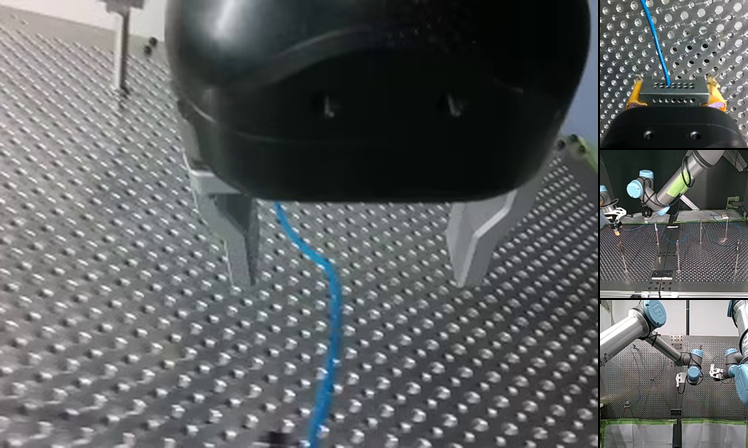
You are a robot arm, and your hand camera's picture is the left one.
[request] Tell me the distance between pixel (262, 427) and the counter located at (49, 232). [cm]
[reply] 20.1 cm
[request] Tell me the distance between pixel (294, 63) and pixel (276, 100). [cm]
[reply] 0.6 cm
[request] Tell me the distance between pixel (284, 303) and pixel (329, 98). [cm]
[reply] 31.8 cm
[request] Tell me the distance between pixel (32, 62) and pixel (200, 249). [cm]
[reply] 31.2 cm
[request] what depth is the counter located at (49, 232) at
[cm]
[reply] 39.1 cm
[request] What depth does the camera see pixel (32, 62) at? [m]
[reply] 0.579 m
